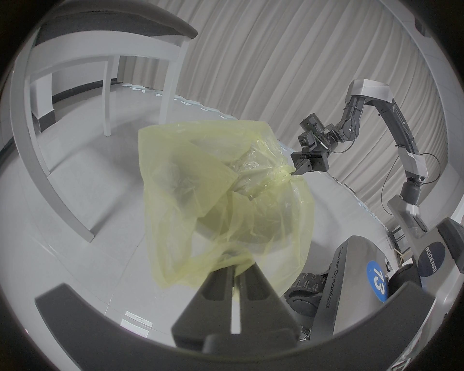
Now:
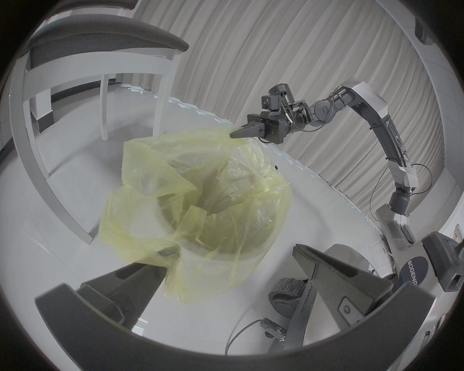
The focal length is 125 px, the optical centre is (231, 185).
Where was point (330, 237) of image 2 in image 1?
[340, 232]
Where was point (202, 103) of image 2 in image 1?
[206, 100]
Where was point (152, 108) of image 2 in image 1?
[155, 105]
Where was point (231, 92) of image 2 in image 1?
[235, 87]
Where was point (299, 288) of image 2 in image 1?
[318, 283]
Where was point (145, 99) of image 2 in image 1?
[147, 97]
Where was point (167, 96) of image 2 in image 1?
[174, 87]
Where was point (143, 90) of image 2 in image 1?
[145, 88]
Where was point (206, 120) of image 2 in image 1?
[210, 116]
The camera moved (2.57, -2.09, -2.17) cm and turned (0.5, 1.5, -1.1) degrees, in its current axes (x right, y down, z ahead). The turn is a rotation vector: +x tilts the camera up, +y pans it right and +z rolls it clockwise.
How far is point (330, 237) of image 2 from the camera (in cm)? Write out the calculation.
Same point in image 1: (340, 232)
Lens distortion: too large to triangulate
Depth ≈ 66.2 cm
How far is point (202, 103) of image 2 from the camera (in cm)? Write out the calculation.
Same point in image 1: (206, 100)
Lens distortion: too large to triangulate
Depth ≈ 113.5 cm
